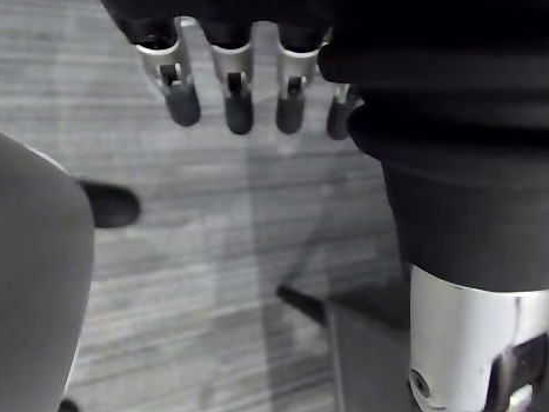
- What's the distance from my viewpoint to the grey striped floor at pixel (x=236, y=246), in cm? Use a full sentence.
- The grey striped floor at pixel (x=236, y=246) is at a depth of 63.8 centimetres.
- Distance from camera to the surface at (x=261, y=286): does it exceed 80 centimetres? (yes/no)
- No.
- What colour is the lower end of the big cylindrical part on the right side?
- White
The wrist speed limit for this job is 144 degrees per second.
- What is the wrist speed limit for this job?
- The wrist speed limit is 144 degrees per second.
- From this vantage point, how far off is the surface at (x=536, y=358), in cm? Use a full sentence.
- Looking through the camera, the surface at (x=536, y=358) is about 7.2 centimetres away.
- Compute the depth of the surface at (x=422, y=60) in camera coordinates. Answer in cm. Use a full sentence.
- From the look of it, the surface at (x=422, y=60) is 4.7 centimetres from the camera.
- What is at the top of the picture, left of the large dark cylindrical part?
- It is a row of robotic fingers with dark tips.
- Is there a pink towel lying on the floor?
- No, there is no pink towel on the floor.
